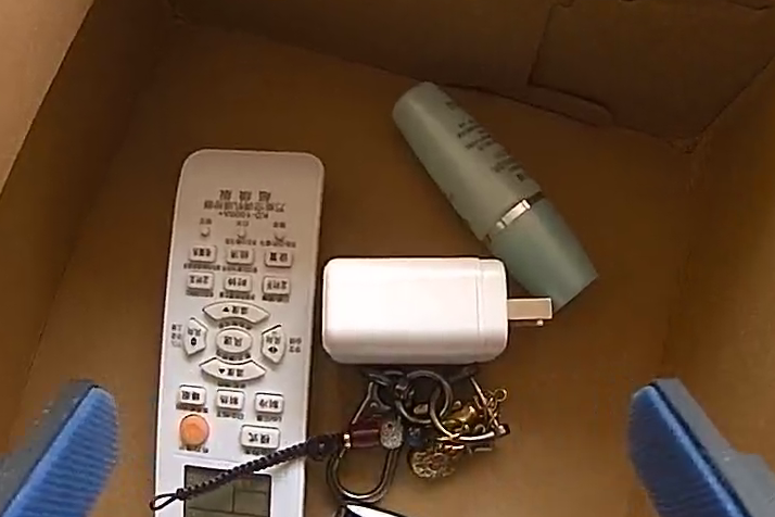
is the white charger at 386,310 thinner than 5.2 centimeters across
yes
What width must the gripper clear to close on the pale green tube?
2.4 centimeters
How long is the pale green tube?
8.6 centimeters
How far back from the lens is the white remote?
20.0 centimeters
